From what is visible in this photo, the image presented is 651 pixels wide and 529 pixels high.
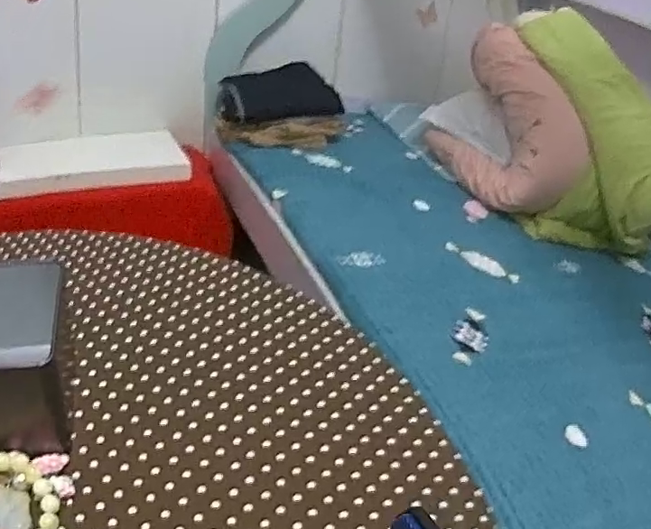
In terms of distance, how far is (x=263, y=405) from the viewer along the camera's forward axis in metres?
0.321

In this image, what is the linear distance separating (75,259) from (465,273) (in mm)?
852

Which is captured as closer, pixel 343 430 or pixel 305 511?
pixel 305 511

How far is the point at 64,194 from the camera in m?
1.294

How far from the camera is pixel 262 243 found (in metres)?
1.330

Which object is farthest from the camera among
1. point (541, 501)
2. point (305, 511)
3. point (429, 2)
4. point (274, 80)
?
point (429, 2)

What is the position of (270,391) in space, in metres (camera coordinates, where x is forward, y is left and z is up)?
(0.334, 0.033, -0.077)

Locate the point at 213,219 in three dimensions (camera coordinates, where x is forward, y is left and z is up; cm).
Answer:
(149.6, 29.9, 12.3)

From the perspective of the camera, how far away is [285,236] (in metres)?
1.173

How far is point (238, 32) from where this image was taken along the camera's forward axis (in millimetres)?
1578

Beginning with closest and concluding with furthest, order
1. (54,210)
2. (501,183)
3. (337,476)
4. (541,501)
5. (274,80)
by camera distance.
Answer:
(337,476) → (541,501) → (54,210) → (501,183) → (274,80)

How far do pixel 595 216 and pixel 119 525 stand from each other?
4.532 feet

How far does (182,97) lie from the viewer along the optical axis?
165.1 centimetres

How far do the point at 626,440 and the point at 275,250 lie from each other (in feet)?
2.678

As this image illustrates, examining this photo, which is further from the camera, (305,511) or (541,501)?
(541,501)

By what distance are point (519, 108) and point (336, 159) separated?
0.522m

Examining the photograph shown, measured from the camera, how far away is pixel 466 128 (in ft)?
5.044

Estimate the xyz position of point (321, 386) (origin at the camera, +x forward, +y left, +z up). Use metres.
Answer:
(0.345, 0.001, -0.076)

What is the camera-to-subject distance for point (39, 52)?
1385 mm

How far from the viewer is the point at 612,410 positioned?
0.852 meters

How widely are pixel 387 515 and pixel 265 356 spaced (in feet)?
0.447

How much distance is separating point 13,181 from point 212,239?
56.2 cm

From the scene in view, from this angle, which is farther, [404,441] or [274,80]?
[274,80]
